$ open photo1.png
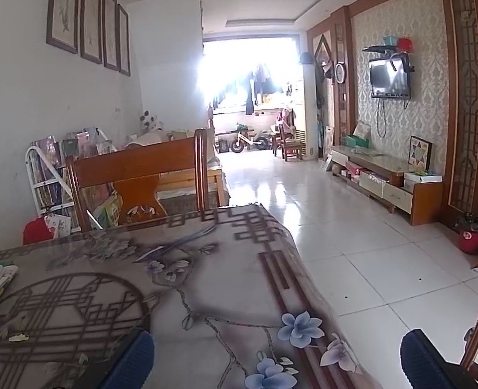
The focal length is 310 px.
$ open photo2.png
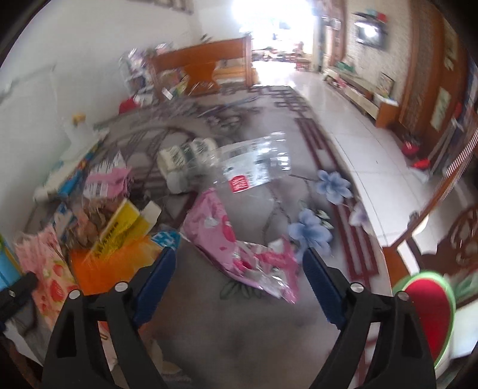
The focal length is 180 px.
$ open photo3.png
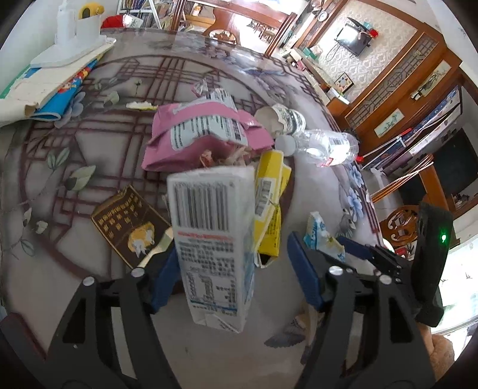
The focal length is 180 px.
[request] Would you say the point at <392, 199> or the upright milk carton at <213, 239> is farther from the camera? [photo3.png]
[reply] The point at <392, 199>.
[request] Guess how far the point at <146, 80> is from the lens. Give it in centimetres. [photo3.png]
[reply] 24cm.
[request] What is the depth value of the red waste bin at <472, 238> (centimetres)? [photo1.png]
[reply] 165cm.
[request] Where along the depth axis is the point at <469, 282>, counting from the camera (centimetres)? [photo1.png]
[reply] 141cm.
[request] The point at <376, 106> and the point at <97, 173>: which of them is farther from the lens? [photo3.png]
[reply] The point at <376, 106>.
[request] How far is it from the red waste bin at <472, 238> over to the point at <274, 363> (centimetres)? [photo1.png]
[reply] 206cm.
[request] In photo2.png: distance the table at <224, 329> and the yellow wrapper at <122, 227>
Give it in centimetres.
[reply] 16cm.
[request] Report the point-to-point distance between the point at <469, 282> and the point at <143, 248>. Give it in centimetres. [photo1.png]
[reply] 181cm.
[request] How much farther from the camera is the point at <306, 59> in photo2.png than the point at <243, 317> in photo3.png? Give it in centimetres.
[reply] 328cm.
